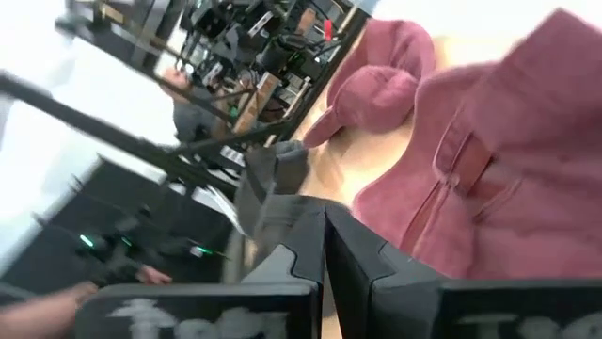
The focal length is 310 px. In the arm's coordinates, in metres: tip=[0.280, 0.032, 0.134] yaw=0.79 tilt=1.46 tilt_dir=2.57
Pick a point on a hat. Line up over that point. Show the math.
Hat: at (483, 203)
Where the gripper would land: (572, 328)
Offset right in the image ≈ 0.003 m
Offset up in the image ≈ 0.088 m
Image right, in the arm's axes = (cos(yaw), sin(yaw)) = (cos(0.79), sin(0.79)) = (0.704, 0.710)
Image up, in the arm's axes = (-sin(yaw), cos(yaw)) = (-0.710, 0.704)
Move = offset right · image right + offset up · image up = 0.003 · (0.704, 0.710) + 0.088 · (-0.710, 0.704) = (-0.060, 0.064) m
New position = tip + move = (0.280, 0.032) + (-0.060, 0.064) = (0.220, 0.096) m
Length of the move = √((-0.060)² + 0.064²) = 0.088 m
Already lined up (within 0.02 m)? 0.088 ≥ 0.02, so no
